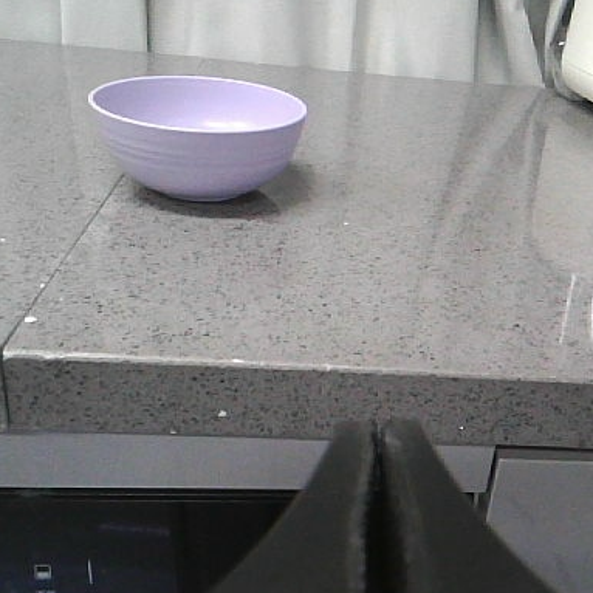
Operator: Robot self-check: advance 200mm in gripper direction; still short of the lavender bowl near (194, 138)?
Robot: yes
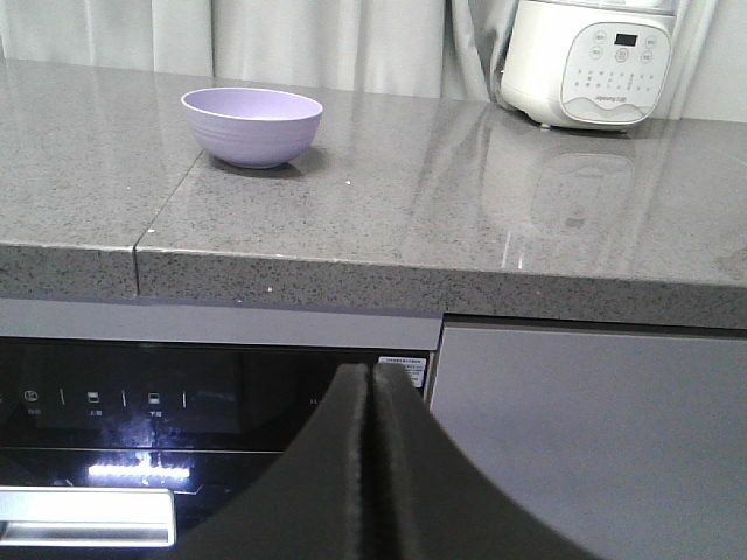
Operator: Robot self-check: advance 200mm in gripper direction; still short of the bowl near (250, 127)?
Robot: yes
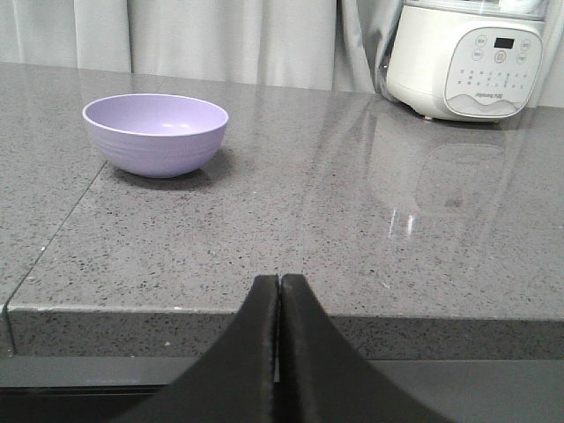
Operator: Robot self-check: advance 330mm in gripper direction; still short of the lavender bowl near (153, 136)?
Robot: no
